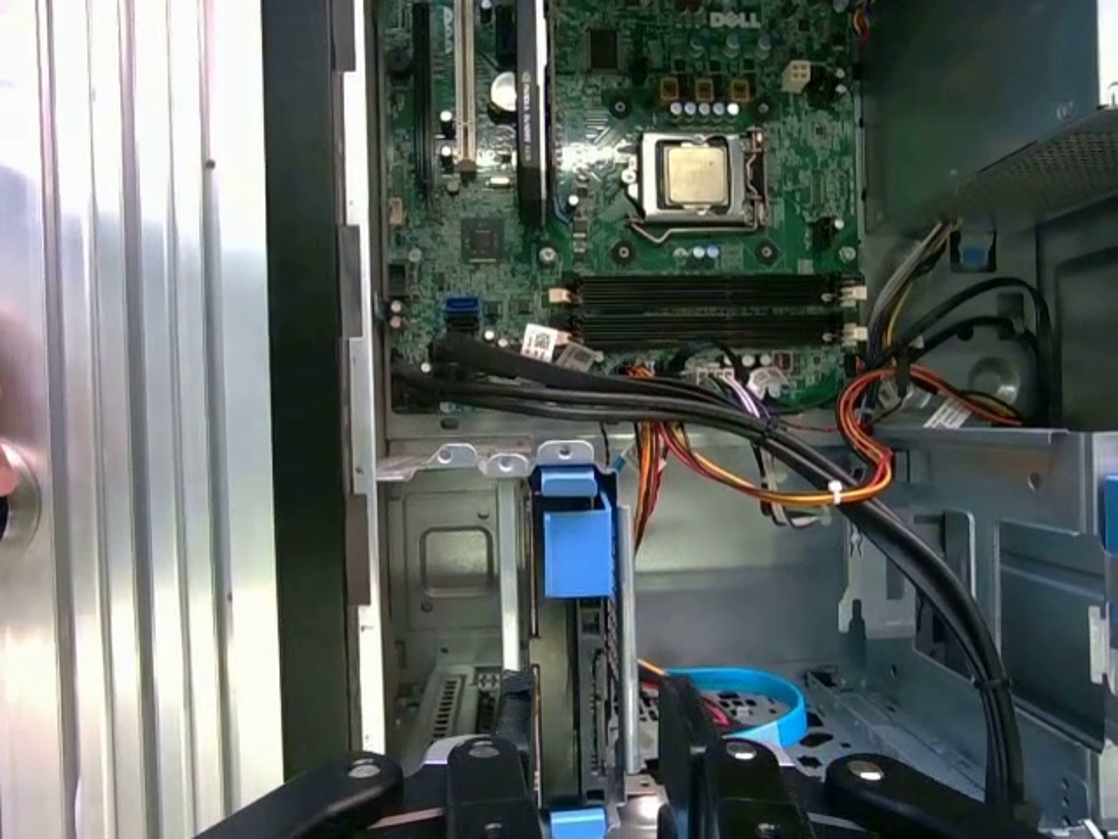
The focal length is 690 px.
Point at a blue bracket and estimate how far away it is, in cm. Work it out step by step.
Position in the image: (577, 533)
Endpoints: (575, 466), (581, 597)
Span in pixels = sqrt((581 - 575)^2 + (597 - 466)^2) = 131 px
Actual span ≈ 4.0 cm
Depth = focal length * actual span / span in pixels = 690 * 4.0 / 131 = 21.1 cm
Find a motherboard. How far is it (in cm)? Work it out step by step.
Position in the image: (622, 175)
Endpoints: (385, 202), (856, 202)
Span in pixels = 856 - 385 = 471 px
Actual span ≈ 24.3 cm
Depth = focal length * actual span / span in pixels = 690 * 24.3 / 471 = 35.6 cm
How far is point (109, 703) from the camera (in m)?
0.352
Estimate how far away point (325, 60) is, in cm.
19.0
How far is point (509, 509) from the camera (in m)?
0.213
